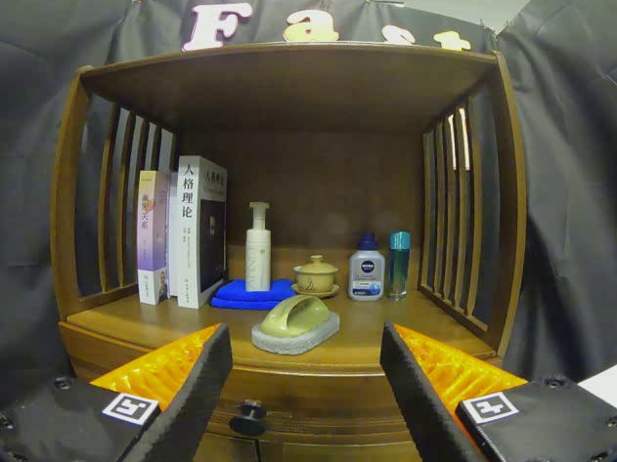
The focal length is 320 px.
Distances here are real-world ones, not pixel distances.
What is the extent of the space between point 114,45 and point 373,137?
111.2cm

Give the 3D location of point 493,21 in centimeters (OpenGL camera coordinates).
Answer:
(157.2, 198.5, -178.4)

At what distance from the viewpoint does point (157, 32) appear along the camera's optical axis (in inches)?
39.26

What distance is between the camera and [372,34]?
1.331 meters

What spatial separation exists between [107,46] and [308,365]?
1372 mm

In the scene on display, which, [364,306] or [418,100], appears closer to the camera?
[418,100]

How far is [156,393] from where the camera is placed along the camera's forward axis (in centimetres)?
8.5

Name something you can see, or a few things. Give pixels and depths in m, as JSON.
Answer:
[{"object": "table", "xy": [148, 319], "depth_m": 0.395}, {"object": "scrubber", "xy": [294, 324], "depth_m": 0.349}]

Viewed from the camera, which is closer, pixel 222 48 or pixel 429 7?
pixel 222 48

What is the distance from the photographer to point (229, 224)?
646 millimetres

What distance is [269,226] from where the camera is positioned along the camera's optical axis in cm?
64.4

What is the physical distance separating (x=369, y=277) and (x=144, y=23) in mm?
1438

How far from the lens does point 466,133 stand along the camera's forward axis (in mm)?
411

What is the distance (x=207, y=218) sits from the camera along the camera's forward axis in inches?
19.85

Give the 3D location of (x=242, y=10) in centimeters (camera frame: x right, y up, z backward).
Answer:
(-32.9, 119.3, -115.3)

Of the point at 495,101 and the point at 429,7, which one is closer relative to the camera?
the point at 495,101

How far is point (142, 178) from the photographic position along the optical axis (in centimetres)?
44.5

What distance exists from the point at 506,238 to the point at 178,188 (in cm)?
44.4
